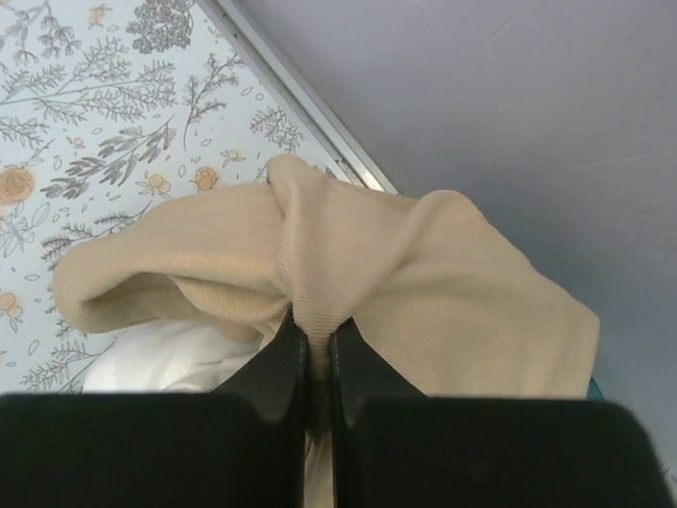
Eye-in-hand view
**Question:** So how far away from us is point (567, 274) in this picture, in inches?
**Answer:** About 12 in.

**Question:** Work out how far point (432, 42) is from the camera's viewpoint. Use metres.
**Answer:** 0.26 m, roughly.

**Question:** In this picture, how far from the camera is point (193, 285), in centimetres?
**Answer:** Depth: 15 cm.

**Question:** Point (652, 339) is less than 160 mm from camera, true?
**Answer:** nope

